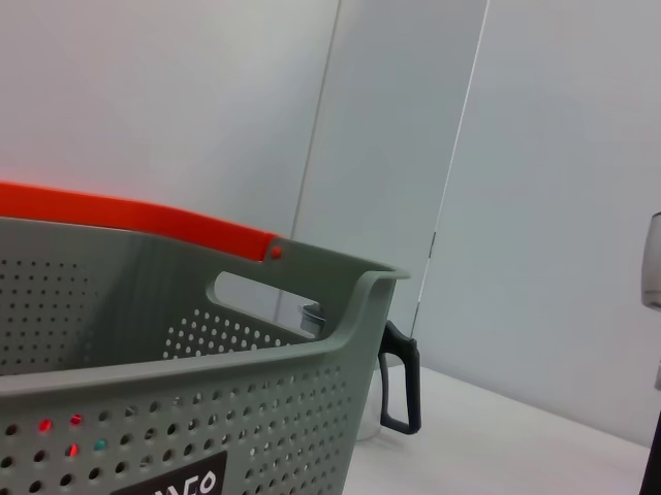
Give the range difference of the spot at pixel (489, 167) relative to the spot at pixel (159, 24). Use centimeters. The depth gap between the spot at pixel (159, 24) and the farther spot at pixel (489, 167) is 46 cm.
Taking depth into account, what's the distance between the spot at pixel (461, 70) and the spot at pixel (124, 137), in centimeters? Going straight from the spot at pixel (461, 70) to the spot at pixel (124, 137) covers 59 cm.
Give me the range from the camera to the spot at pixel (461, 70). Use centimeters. The scene depth at the spot at pixel (461, 70) is 93 cm.
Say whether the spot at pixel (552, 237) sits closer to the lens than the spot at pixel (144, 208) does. No.
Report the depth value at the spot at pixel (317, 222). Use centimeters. In camera coordinates, the spot at pixel (317, 222) has a depth of 71 cm.
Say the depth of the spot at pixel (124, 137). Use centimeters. The camera is separated from the spot at pixel (124, 137) by 49 cm.
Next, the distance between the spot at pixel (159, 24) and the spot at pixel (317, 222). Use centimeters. In the real scene, the spot at pixel (159, 24) and the spot at pixel (317, 222) are separated by 29 cm, point to point.
